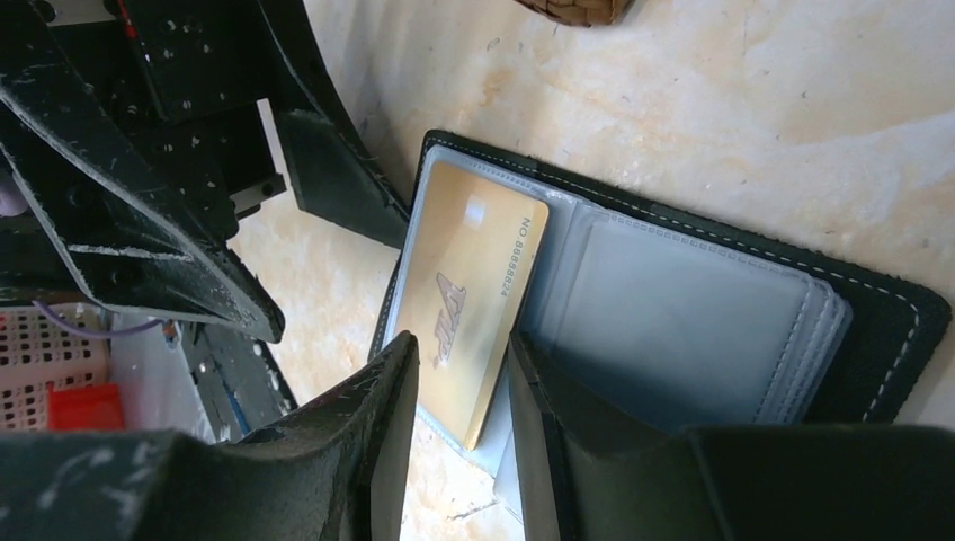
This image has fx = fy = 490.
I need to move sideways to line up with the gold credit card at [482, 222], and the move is 0.5 centimetres to the right.
